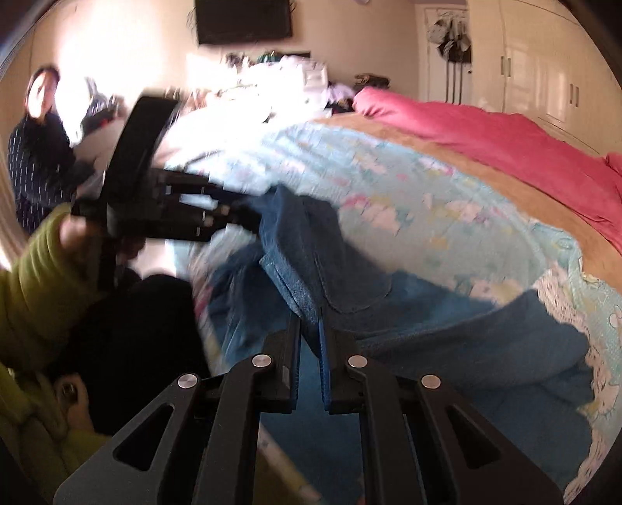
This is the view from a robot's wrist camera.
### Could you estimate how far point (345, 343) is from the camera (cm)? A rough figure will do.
about 9 centimetres

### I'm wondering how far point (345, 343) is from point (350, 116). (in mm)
about 1103 millimetres

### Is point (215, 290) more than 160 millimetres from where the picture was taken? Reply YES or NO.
YES

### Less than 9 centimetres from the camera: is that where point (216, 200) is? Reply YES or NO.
NO

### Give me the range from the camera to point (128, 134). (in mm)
about 105 millimetres

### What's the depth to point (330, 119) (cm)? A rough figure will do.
about 89 centimetres

